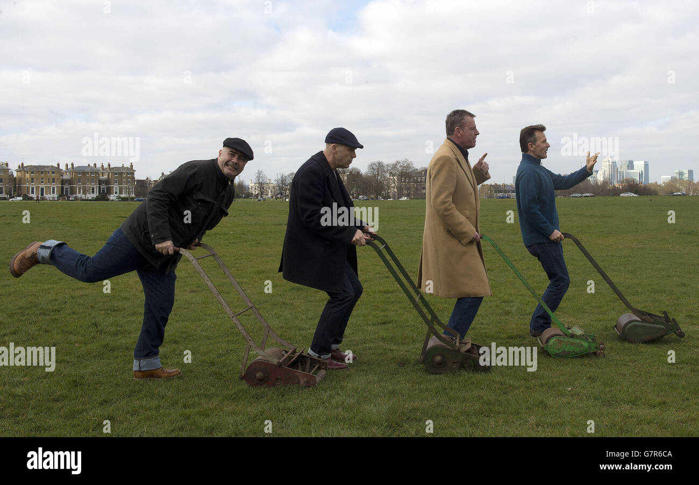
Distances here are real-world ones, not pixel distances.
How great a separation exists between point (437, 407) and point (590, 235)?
21.1 meters

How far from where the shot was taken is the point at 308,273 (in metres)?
5.32

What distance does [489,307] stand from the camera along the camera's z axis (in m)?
8.88

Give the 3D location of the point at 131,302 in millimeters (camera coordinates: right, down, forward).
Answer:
(-3783, 1049, 9141)

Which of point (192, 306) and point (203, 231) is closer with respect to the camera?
point (203, 231)

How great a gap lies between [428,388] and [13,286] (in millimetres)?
9259

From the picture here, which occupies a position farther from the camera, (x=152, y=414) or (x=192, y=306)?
(x=192, y=306)

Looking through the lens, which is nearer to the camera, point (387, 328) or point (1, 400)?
point (1, 400)

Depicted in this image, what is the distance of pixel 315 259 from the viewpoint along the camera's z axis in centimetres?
533

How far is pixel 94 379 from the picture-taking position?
17.0 feet

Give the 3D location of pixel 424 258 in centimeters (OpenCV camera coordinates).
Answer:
(86, 19, 607)

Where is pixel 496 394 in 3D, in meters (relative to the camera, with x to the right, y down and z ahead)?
(1.32, 1.36, 4.73)

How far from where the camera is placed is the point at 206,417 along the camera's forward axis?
14.0 ft

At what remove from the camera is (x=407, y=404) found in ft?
14.7

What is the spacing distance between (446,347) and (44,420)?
362 centimetres

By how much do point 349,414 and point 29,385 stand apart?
306 cm

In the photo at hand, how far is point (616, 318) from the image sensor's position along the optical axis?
26.0 ft

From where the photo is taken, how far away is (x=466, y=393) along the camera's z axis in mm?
4746

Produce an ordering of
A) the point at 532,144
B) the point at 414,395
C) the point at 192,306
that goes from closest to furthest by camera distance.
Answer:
the point at 414,395 → the point at 532,144 → the point at 192,306

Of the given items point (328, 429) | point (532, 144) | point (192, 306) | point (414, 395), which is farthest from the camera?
point (192, 306)

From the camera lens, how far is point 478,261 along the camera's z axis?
570cm

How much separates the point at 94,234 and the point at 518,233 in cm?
1833

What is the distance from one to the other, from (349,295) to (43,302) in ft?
20.4
